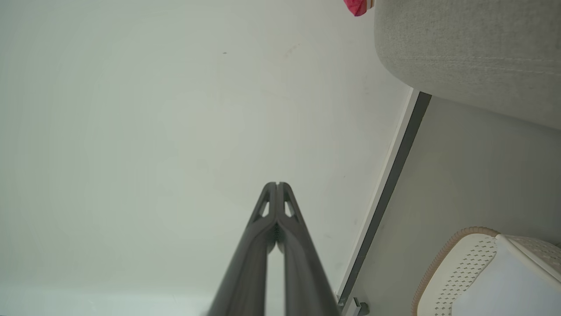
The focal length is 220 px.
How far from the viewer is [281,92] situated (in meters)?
0.587

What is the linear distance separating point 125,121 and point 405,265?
37.94 inches

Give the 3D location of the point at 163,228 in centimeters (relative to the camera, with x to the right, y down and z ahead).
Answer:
(-43.0, 20.0, 78.3)

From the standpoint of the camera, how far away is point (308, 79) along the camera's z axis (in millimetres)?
575

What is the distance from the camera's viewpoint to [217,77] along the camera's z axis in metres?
0.557

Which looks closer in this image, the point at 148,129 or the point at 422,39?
the point at 422,39

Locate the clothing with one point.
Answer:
[358,6]

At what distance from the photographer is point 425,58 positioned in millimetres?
232

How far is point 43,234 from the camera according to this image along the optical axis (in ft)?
2.403

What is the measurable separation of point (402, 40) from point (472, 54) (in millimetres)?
104

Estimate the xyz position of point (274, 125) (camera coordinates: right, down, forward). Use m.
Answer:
(-0.016, -0.145, 0.631)

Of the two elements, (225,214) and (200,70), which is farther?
(225,214)

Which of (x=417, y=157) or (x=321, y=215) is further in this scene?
(x=321, y=215)

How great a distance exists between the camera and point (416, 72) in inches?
10.45

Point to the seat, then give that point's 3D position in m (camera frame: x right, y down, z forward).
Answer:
(469,48), at (0.163, -0.108, 0.174)

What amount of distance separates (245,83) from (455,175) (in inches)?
23.31

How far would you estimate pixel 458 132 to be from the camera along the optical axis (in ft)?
1.733

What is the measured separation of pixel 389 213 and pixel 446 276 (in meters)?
0.380

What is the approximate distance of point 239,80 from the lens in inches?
22.28
